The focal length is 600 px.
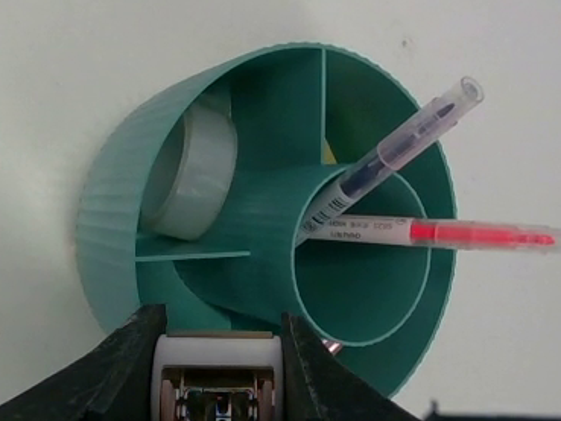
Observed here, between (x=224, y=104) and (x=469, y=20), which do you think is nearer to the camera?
(x=224, y=104)

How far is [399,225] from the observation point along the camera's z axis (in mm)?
213

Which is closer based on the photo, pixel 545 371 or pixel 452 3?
pixel 452 3

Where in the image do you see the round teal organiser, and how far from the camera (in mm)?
(111,216), 201 mm

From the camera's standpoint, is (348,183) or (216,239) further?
(216,239)

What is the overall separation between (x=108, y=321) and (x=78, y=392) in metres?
0.141

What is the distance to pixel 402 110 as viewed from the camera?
0.828ft

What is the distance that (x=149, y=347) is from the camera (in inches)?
4.44

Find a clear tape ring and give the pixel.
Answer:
(192, 174)

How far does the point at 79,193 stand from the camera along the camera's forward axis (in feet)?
0.865

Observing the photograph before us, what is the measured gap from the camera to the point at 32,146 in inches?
9.93

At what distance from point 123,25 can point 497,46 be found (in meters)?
0.266

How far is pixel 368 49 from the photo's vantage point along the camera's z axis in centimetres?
35.8

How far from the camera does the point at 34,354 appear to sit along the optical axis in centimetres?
25.2

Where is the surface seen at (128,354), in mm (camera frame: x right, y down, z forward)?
(-27, 26, 104)

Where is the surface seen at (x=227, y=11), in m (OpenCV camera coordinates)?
(-0.027, -0.099, 0.305)

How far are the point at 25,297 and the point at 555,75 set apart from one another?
0.403m

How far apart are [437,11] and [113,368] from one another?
352mm

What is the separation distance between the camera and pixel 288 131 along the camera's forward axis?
0.237 m

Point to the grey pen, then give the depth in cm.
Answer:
(396, 163), 18.1 cm

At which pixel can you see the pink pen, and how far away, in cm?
(487,237), 20.2 cm
